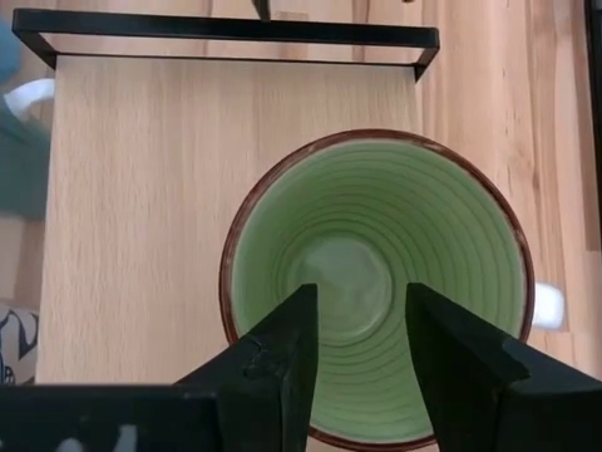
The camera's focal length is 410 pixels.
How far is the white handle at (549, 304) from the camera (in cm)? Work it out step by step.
Actual span ≈ 4.0 cm
Opposite edges: (547, 328), (551, 285)
Apparent span = √((551 − 547)² + (328 − 285)²) = 43 px
Distance from the camera = focal length × actual span / apparent span = 410 × 4.0 / 43 = 38.1 cm
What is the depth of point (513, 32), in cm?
41.8
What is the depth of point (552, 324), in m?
0.379
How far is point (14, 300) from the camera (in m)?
0.327
